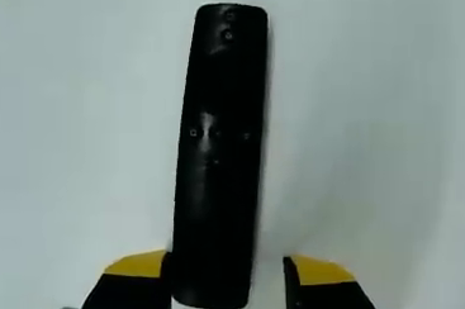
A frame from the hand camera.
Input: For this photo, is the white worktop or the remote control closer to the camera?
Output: The remote control.
